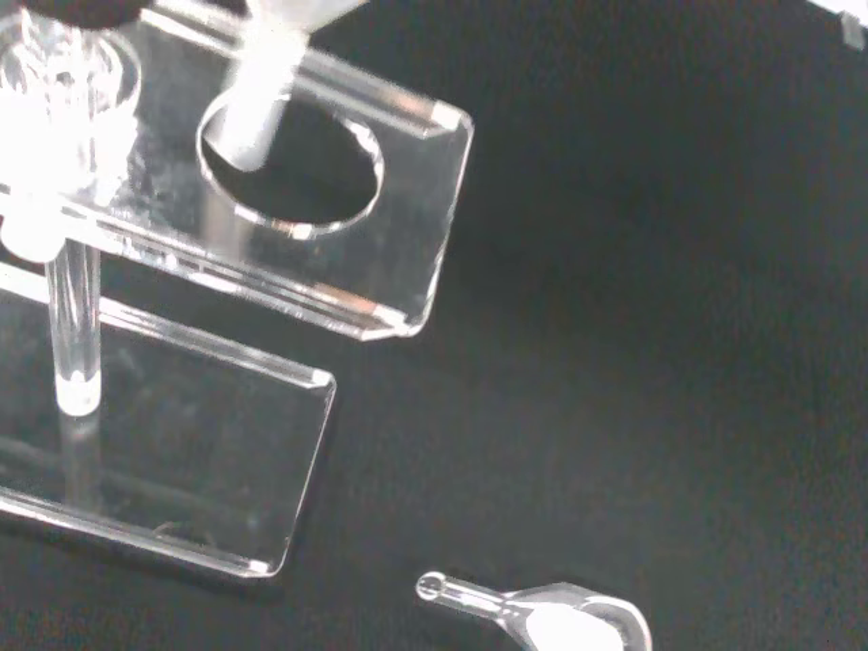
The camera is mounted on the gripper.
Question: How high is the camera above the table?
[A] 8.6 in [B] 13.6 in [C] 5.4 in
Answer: B

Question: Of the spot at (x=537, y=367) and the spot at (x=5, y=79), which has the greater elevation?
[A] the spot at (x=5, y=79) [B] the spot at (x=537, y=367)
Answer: A

